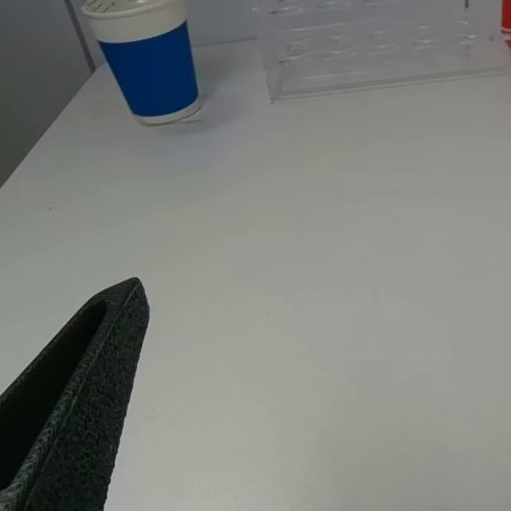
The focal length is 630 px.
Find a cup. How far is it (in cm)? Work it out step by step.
Location: (137, 16)
Endpoints: (107, 61), (190, 48)
Apparent span = sqrt((190 - 107)**2 + (61 - 48)**2) = 84 px
Actual span ~ 6.6 cm
Distance = focal length * actual span / apparent span = 630 * 6.6 / 84 = 49.5 cm
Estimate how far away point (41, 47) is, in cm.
73.5
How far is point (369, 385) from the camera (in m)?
0.28
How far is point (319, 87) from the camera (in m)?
0.54
